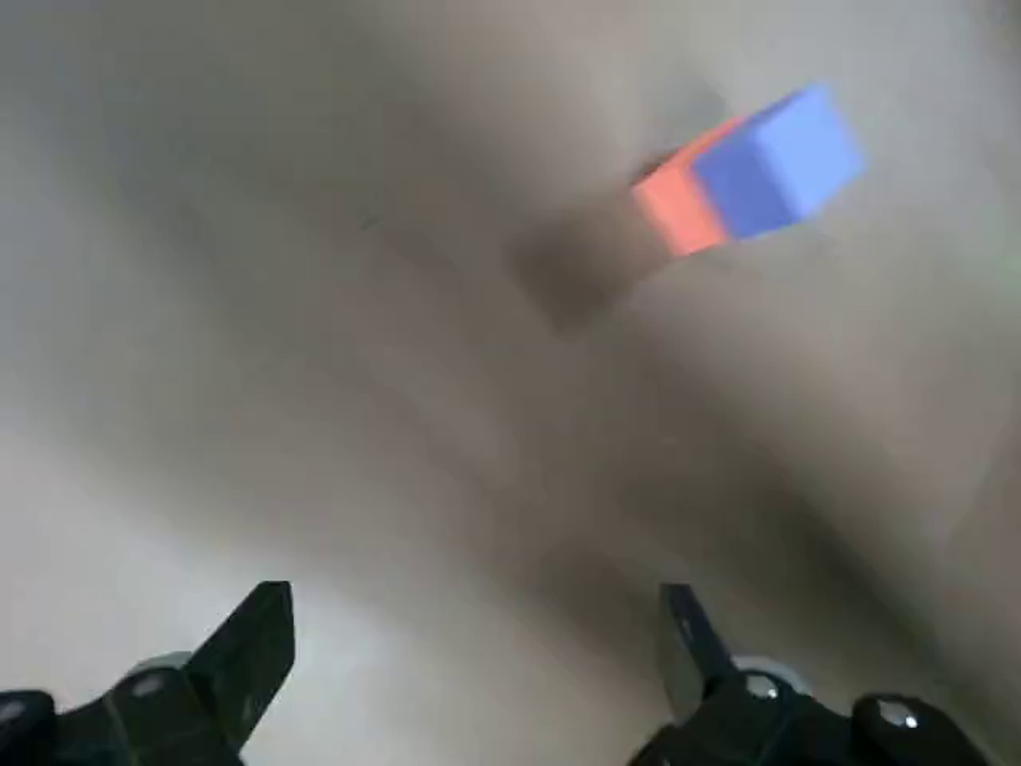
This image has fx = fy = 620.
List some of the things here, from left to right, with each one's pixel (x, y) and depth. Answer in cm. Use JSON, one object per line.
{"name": "orange cube", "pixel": [672, 198], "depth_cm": 43.0}
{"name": "blue cube", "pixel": [774, 171], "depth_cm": 34.8}

